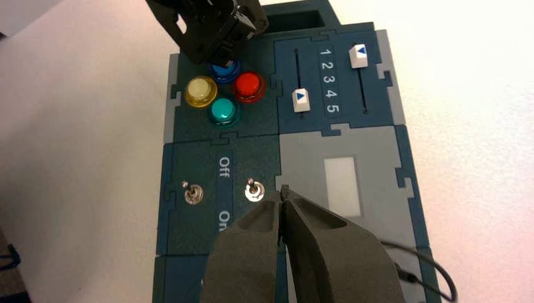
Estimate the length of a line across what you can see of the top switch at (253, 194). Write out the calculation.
Real size ~ 1.7 cm
Edges: (251, 201), (257, 182)
Size in pixels = sqrt((257 - 251)**2 + (201 - 182)**2) = 20 px
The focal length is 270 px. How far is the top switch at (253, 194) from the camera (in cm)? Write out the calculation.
Depth = focal length * real size / size in pixels = 270 * 1.7 / 20 = 22.9 cm
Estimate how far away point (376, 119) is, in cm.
23.0
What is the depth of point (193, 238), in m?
0.22
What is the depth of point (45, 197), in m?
0.34
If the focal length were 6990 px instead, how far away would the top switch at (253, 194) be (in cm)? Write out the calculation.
Depth = focal length * real size / size in pixels = 6990 * 1.7 / 20 = 594.1 cm
